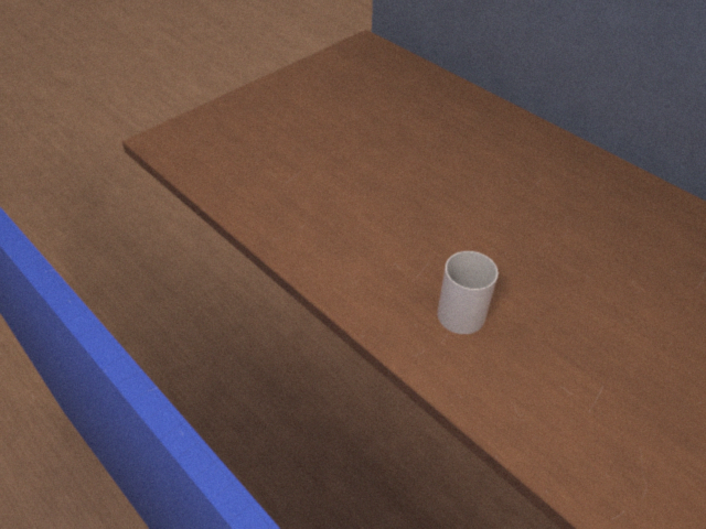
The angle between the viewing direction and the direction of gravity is 43°.
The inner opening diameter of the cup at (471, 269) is 6.9 centimetres.
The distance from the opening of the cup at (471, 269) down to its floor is 9.8 centimetres.
